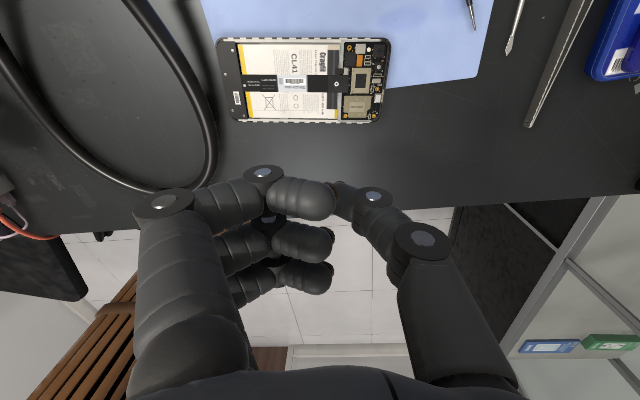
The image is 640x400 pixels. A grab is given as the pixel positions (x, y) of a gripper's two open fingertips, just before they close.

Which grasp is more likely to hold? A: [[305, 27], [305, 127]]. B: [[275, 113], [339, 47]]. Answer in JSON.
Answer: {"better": "A", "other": "too_narrow"}

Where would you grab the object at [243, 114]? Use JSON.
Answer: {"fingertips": [[301, 25], [304, 128]]}

